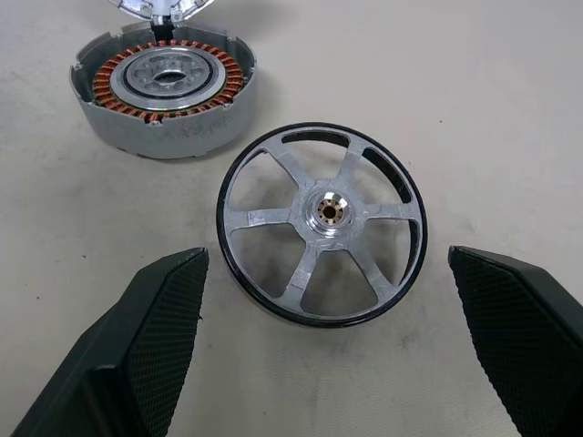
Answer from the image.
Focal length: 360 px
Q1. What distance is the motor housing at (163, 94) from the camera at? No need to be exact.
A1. 0.17 m

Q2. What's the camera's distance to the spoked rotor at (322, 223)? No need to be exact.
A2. 0.13 m

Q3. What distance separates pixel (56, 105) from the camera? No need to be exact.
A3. 0.19 m

